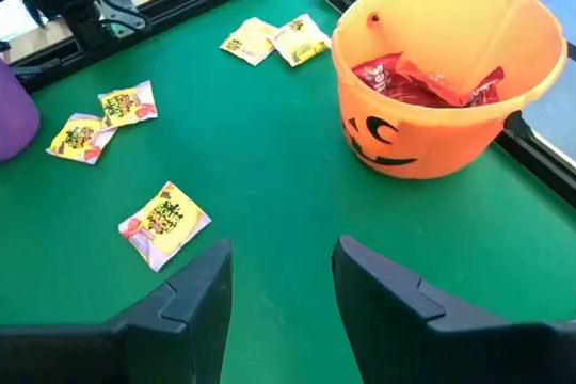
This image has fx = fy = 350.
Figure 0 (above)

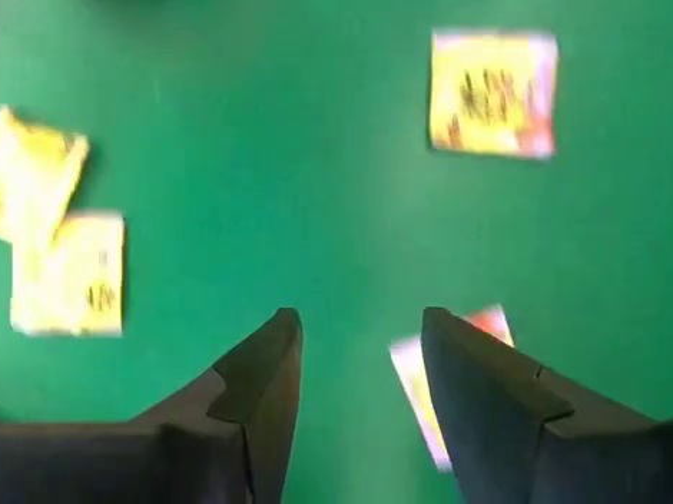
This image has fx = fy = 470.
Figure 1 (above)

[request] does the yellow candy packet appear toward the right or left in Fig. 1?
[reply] left
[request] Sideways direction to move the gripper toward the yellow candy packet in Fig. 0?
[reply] left
